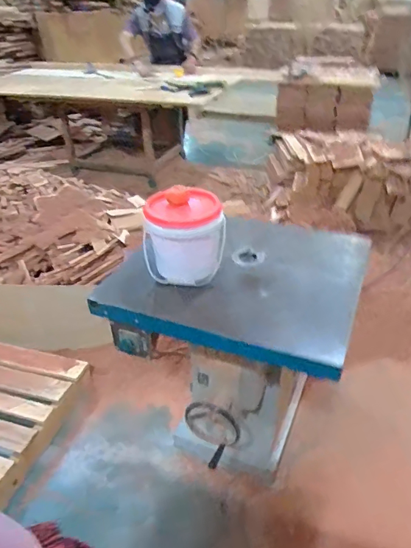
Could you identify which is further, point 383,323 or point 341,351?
point 383,323

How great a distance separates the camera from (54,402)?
5.580 ft

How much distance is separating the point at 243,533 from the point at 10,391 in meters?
1.01

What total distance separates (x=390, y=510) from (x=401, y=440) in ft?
1.03

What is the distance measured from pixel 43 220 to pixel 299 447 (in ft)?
5.55

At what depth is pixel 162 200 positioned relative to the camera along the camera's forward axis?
1177mm

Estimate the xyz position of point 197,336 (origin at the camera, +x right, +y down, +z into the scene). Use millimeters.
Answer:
(-18, 148, 1047)

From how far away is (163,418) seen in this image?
166.8cm

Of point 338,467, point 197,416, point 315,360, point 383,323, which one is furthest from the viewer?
point 383,323

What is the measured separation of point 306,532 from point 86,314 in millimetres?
1198

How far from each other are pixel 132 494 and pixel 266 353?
862 mm

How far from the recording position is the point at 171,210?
1167 mm

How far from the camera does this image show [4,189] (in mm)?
2497

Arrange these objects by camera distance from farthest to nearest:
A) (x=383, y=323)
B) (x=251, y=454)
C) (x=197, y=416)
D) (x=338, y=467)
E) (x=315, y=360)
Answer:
(x=383, y=323) → (x=338, y=467) → (x=251, y=454) → (x=197, y=416) → (x=315, y=360)

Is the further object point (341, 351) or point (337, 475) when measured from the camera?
point (337, 475)

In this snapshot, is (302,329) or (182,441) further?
(182,441)

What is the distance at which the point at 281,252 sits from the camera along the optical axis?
1331 mm

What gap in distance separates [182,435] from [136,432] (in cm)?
17.8

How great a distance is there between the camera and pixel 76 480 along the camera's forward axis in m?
1.55

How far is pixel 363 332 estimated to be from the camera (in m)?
2.13

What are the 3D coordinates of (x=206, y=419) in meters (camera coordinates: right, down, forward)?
(0.004, 0.414, 1.254)

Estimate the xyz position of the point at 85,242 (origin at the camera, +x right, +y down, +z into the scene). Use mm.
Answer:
(-627, -164, 2329)

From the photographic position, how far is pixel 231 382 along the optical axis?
1.37 metres
